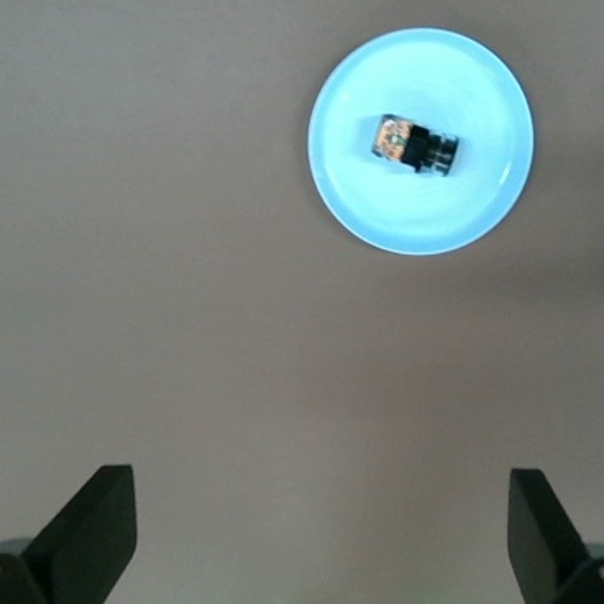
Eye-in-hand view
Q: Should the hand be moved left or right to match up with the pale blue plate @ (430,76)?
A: right
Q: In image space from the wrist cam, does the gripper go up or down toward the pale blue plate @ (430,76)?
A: up
